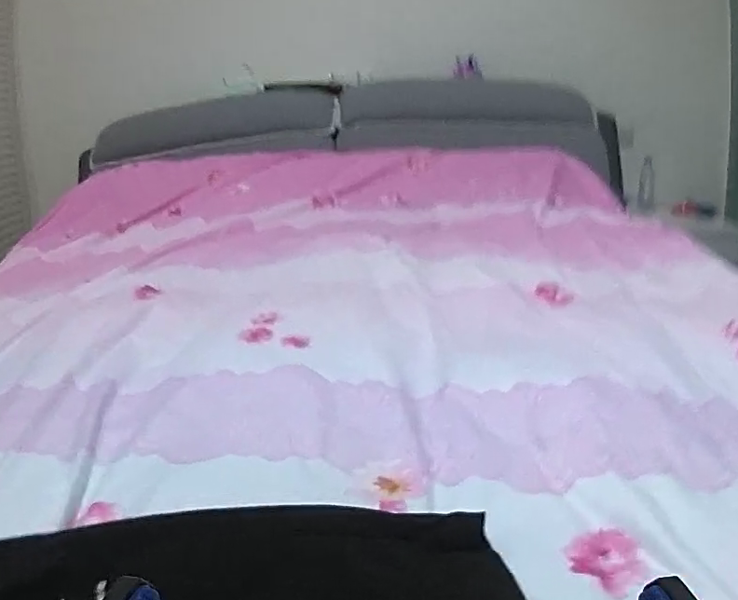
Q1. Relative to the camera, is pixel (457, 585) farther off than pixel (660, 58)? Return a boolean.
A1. false

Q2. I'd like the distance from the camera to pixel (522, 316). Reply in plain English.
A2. Around 26.5 in.

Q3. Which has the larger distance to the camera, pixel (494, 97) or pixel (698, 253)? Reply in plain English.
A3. Pixel (494, 97) is further away.

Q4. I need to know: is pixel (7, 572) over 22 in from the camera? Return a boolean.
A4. false

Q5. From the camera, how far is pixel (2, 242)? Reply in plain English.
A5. 79.1 in.

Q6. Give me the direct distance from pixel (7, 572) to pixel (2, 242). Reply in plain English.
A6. I get 84.5 in.

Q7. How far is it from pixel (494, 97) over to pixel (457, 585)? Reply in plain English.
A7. approx 71.2 in

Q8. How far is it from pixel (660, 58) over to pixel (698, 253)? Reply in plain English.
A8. About 58.7 in apart.

